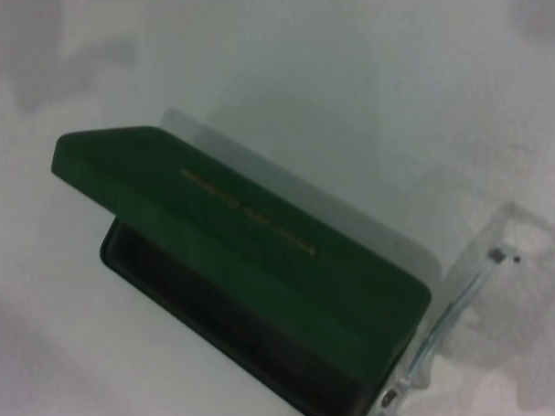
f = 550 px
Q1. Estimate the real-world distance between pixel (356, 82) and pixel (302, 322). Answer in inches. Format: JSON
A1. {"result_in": 5.3}

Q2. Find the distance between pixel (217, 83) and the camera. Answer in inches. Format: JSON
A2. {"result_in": 12.1}

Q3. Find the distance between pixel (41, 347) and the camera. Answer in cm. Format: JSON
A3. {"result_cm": 34.0}

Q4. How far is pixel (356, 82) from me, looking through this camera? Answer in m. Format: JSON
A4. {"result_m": 0.277}

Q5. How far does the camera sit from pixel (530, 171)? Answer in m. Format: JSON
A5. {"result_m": 0.247}

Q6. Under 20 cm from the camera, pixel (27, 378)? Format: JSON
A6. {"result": false}

